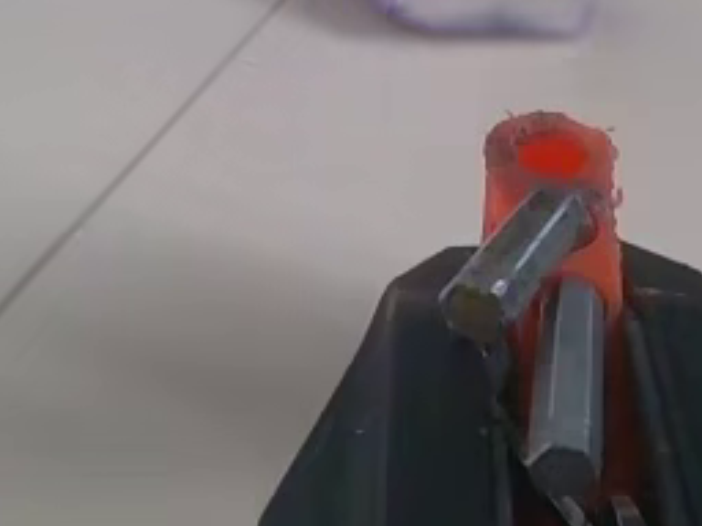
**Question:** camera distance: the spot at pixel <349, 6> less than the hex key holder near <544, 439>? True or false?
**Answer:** False

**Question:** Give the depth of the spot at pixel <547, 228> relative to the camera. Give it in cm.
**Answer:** 7.8 cm

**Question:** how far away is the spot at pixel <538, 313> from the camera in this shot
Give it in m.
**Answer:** 0.078 m

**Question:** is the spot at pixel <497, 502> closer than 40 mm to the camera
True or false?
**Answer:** False

